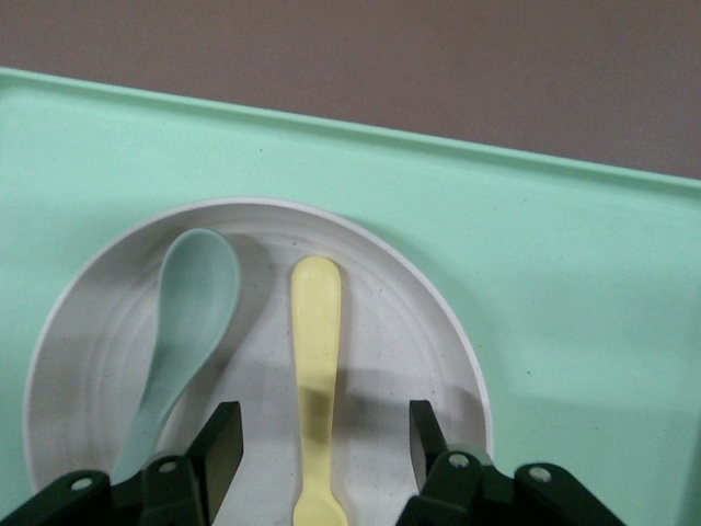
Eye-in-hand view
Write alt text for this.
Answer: A grey-green spoon and a slim yellow utensil rest on a pale round plate in a mint-green tray.
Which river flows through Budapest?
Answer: The Danube flows through Budapest.
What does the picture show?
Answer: It shows a robot gripper's black fingers over a pale plate holding a grey-green spoon and a yellow utensil, set in a mint-green tray on a brown surface.
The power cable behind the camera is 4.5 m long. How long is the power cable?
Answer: The power cable is 4.5 m long.
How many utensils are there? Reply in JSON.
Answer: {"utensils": 2}
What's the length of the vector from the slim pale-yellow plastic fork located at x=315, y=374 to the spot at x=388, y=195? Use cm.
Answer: roughly 8.6 cm
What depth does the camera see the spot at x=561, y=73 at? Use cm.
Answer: It's roughly 18.7 cm from the lens.
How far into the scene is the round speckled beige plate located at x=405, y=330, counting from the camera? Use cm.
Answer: About 19.2 cm from the camera.
